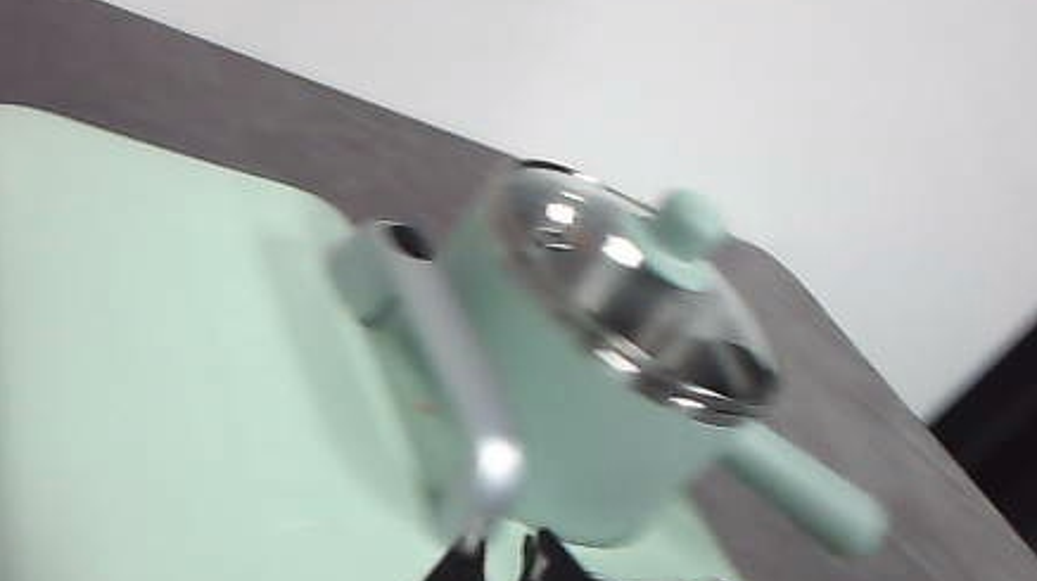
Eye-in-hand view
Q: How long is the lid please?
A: ~0.154 m
